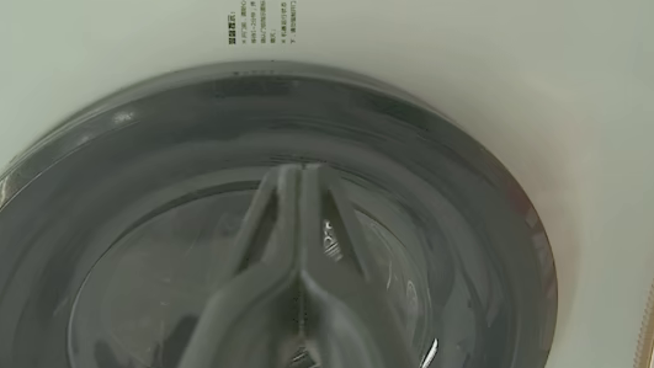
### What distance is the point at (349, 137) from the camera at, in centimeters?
I'd say 43.0 cm.

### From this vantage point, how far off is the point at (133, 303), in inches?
It's 20.1 in away.

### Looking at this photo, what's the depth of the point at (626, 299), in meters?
Estimated at 0.547 m.

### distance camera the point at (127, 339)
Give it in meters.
Close to 0.525 m.

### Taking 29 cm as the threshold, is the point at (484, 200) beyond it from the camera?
Yes

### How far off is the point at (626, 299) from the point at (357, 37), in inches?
Estimated: 13.7 in.

